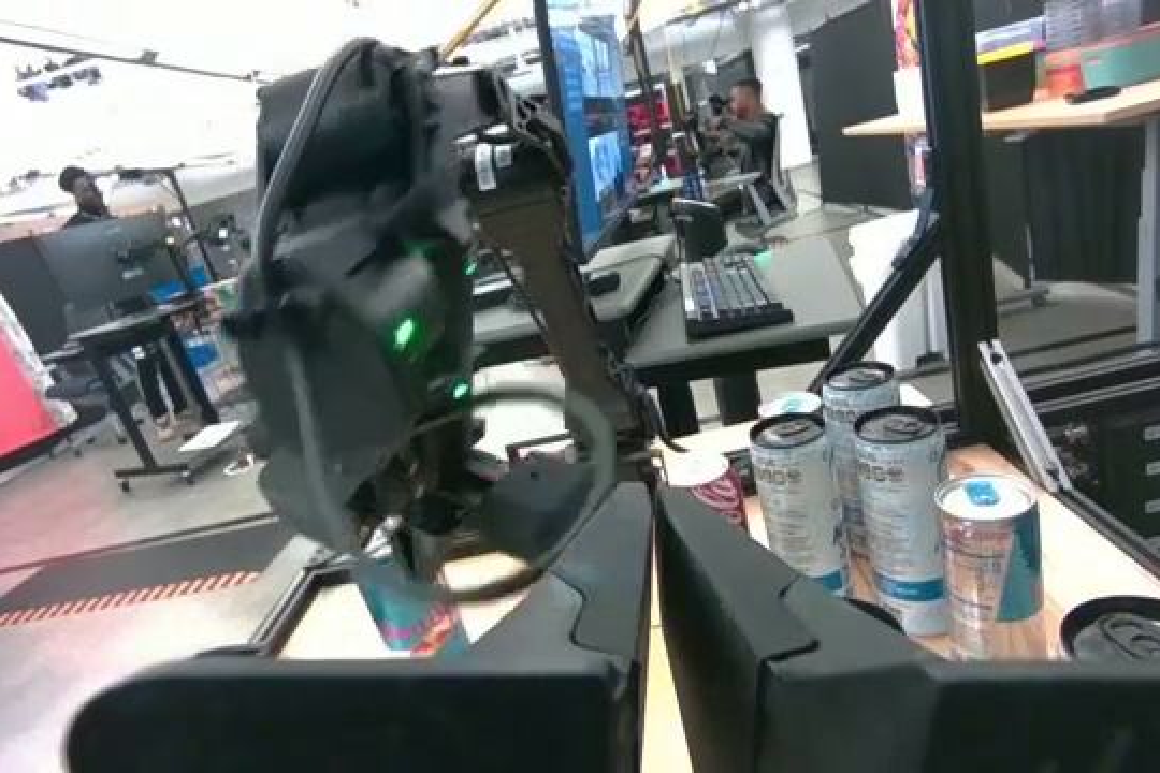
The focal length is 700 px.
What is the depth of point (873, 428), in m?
0.462
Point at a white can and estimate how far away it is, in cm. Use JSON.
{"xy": [899, 432], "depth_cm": 45.0}
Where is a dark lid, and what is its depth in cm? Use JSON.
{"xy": [1120, 625], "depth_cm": 26.4}
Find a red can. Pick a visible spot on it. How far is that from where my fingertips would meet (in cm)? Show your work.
Where the fingertips would meet: at (653, 514), depth ≈ 11.0 cm
Red can: at (703, 473), depth ≈ 53.2 cm
Ahead = object depth - fingertip depth = 53.2 - 11.0 = 42.2 cm
Right of the fingertips ≈ 7.8 cm
Down from the fingertips ≈ 4.2 cm
Straight-line distance = √(ahead² + right² + down²) = √(42.2² + 7.8² + 4.2²) = 43.1 cm
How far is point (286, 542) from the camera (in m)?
3.024
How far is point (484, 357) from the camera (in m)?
1.130
